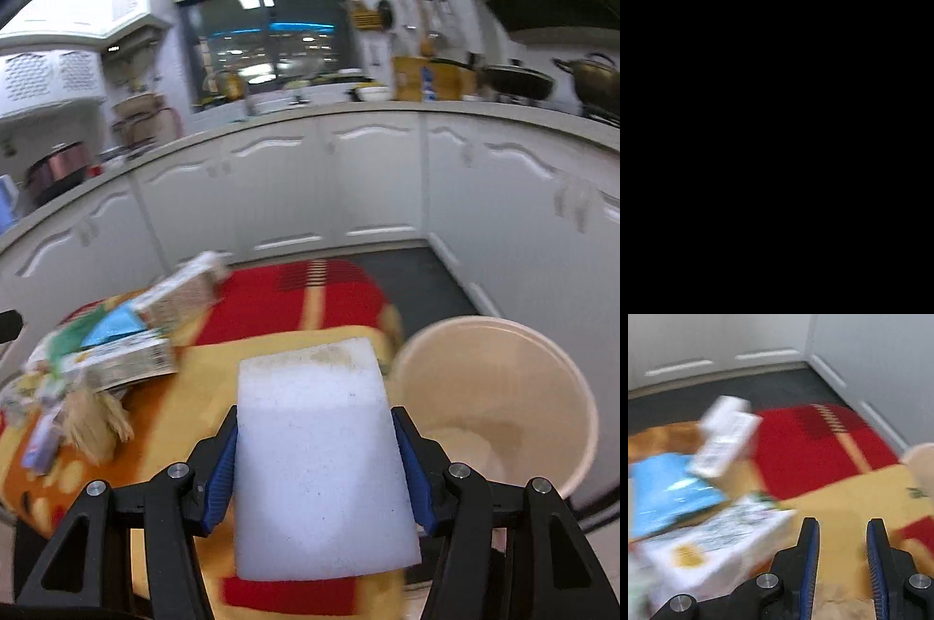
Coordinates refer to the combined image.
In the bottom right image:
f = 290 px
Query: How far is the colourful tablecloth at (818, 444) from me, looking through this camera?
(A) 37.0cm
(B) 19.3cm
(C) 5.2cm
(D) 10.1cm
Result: (A)
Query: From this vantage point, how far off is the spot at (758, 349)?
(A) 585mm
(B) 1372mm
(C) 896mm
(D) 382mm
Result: (B)
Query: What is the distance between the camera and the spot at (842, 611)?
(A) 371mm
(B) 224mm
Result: (B)
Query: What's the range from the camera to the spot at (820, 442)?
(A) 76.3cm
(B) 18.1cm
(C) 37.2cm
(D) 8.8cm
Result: (C)
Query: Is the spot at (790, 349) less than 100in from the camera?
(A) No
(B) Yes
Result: (B)
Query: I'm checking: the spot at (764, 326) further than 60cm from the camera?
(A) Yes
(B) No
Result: (A)
